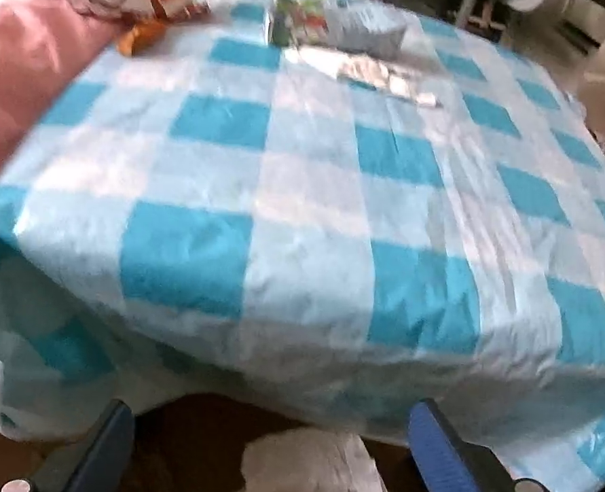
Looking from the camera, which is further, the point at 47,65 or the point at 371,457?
the point at 371,457

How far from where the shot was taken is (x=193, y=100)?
252mm

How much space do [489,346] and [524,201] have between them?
131 mm

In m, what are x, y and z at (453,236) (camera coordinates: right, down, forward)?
(0.083, -0.007, 0.219)

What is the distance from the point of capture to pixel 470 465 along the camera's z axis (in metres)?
0.076

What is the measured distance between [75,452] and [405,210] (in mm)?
194

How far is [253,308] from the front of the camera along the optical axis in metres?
0.175

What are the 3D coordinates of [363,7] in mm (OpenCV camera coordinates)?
(62, -230, 352)

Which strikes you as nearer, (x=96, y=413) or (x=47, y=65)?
(x=96, y=413)

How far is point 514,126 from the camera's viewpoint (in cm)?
34.6

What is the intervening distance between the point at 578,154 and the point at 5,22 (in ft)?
1.713

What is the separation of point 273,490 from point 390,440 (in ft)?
0.321

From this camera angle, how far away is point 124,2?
0.287 m

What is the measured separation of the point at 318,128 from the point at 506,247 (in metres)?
0.135

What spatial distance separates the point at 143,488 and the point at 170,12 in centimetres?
50.1

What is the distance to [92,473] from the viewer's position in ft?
0.232

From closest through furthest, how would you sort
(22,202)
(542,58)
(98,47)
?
(22,202), (98,47), (542,58)

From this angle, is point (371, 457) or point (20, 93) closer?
point (20, 93)

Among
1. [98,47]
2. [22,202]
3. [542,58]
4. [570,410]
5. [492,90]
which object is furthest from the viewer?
[542,58]

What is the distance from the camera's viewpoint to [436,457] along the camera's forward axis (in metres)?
0.090

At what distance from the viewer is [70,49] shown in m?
0.257

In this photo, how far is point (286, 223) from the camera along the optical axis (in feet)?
0.642

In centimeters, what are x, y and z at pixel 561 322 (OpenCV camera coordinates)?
(14.4, 3.7, 19.6)
